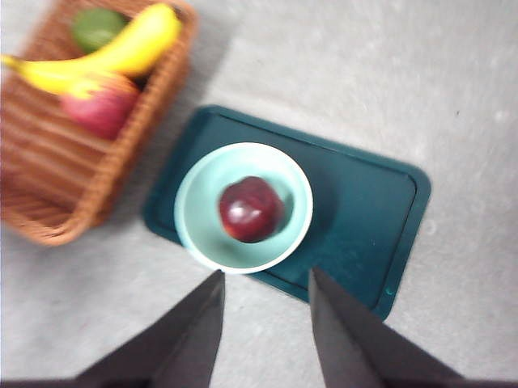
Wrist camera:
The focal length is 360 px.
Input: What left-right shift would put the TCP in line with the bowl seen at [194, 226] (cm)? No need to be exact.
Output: left: 7
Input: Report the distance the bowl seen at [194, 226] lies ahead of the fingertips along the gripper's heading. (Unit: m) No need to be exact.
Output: 0.20
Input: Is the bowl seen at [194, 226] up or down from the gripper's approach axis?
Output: down
